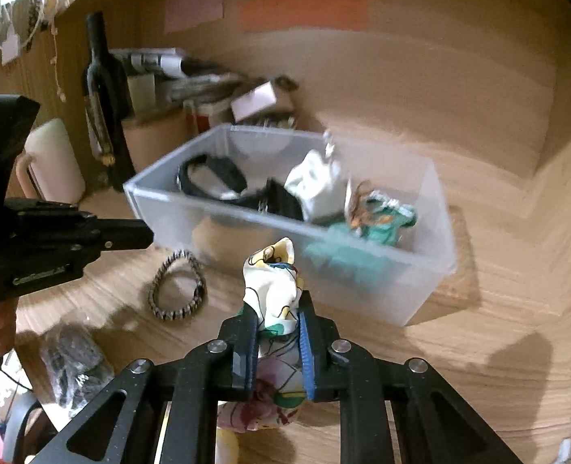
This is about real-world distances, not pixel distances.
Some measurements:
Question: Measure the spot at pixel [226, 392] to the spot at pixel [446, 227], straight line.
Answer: 152 millimeters

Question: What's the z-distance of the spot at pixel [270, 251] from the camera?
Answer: 119 millimeters

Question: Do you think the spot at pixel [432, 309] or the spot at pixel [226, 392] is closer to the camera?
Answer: The spot at pixel [226, 392]

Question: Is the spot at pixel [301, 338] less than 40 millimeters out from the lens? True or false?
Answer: False

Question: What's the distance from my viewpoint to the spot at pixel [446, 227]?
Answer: 138 millimeters

